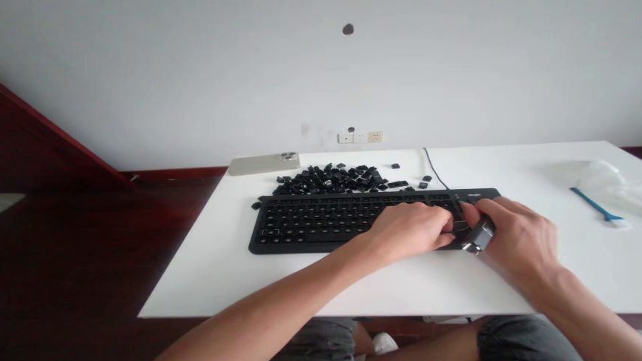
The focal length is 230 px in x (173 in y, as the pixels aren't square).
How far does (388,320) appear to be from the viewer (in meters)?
0.869

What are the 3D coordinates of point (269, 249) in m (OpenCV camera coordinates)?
(-0.079, 0.139, 0.343)

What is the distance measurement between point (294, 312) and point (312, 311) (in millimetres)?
22

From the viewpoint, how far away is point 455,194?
392 millimetres

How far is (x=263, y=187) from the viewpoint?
0.486 metres

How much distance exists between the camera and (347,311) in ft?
0.872

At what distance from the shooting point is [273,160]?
56.6 cm

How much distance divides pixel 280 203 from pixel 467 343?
19.62 inches

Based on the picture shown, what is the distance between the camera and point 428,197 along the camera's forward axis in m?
0.393

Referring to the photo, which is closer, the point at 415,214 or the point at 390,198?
the point at 415,214

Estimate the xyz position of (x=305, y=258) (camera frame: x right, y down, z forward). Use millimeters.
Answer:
(-23, 149, 318)

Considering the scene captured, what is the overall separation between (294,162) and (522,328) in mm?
609

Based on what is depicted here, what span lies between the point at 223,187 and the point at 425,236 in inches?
16.50

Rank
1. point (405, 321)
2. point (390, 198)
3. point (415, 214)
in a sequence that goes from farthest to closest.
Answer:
point (405, 321) → point (390, 198) → point (415, 214)

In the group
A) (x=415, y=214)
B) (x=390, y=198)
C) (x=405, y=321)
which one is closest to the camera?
(x=415, y=214)

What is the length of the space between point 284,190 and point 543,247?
1.354 feet

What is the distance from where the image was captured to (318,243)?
343 mm

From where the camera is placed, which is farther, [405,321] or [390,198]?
[405,321]

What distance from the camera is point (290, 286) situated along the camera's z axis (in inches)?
9.17

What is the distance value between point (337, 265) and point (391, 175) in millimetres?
305

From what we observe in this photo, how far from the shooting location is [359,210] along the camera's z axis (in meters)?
0.390

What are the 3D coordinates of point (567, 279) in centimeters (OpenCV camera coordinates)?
(27.7, 14.5, 22.4)
